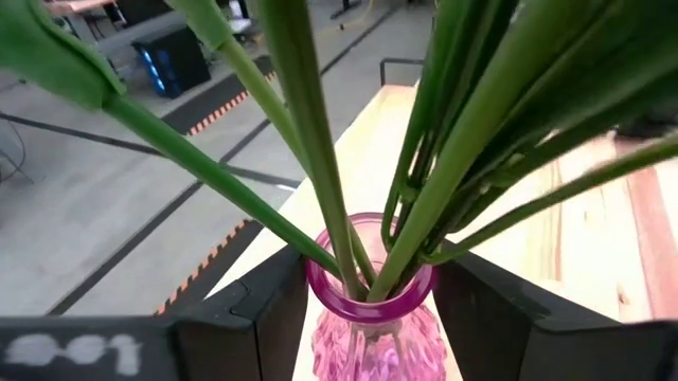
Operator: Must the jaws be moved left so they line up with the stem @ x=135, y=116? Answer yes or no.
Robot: Yes.
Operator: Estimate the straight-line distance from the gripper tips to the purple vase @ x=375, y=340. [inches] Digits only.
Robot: 1
